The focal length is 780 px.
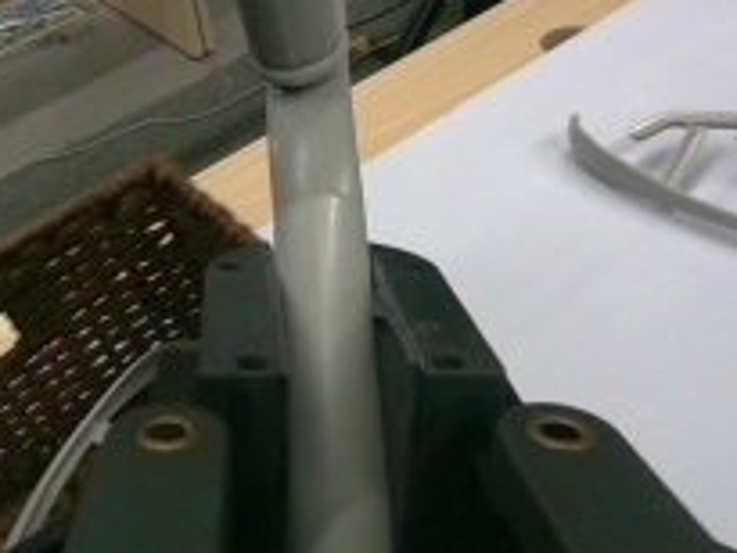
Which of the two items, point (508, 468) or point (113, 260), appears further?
point (113, 260)

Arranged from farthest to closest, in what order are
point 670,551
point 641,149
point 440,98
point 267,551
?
1. point 440,98
2. point 641,149
3. point 267,551
4. point 670,551

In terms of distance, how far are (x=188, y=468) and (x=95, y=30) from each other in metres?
2.178

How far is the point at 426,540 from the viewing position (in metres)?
0.083

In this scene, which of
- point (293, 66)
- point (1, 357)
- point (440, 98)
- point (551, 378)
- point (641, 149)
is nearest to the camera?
point (293, 66)

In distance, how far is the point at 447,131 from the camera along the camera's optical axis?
532 mm

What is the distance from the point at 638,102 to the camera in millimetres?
541

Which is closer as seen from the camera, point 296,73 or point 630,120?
point 296,73

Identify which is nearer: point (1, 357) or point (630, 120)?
point (1, 357)

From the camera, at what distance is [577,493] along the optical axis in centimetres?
6.6

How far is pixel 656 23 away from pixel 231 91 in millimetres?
1292

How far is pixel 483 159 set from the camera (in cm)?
51.0

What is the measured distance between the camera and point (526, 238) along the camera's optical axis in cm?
46.0

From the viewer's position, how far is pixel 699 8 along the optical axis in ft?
2.019

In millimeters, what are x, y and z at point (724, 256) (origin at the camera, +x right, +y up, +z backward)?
(185, 11, -443)

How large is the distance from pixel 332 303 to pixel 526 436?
0.032 meters

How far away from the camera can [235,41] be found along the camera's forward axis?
75.00 inches

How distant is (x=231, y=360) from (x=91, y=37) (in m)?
2.129

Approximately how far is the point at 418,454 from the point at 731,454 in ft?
1.064

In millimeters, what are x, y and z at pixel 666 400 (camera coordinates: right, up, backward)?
(134, -56, -382)

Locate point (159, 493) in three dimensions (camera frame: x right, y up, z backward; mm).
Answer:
(-17, -18, -62)

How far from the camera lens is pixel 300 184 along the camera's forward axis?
111 millimetres
